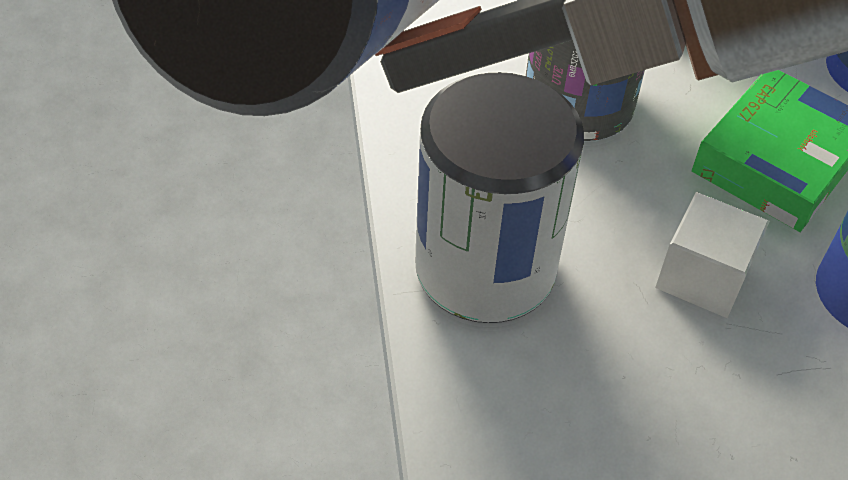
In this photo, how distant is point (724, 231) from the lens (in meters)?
0.559

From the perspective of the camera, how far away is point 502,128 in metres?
0.501

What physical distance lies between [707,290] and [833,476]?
10.6cm

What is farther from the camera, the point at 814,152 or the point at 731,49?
the point at 814,152

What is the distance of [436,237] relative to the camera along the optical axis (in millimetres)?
529

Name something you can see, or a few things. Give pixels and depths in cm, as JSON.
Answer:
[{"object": "can", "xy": [494, 194], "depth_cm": 48.5}]

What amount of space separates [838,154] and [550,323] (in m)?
0.189

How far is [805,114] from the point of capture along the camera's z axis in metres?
0.629

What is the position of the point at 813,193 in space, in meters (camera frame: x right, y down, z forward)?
(0.206, -0.025, 0.593)

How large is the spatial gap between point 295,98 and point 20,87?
1.489 meters

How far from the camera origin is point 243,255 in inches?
57.05

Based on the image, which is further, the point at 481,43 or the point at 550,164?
the point at 550,164

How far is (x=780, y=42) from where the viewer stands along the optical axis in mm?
251

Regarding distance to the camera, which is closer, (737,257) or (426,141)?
(426,141)

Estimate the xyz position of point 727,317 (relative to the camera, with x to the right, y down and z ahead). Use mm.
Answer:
(155, 40, 573)

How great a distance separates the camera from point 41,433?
1.286 m

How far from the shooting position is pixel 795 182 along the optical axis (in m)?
0.598

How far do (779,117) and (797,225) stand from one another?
0.209 feet
